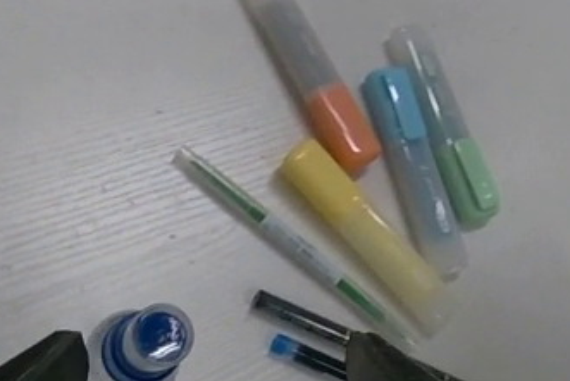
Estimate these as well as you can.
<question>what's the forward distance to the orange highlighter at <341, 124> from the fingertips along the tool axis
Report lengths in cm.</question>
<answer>19.2</answer>
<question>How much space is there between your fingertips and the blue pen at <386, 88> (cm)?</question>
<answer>25.4</answer>
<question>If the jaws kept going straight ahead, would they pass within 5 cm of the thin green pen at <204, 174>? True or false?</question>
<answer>false</answer>
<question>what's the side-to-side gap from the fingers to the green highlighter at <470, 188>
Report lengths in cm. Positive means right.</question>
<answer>13.0</answer>
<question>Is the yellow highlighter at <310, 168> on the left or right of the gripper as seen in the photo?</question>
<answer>right</answer>
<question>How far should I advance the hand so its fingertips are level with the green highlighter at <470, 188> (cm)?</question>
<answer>17.9</answer>
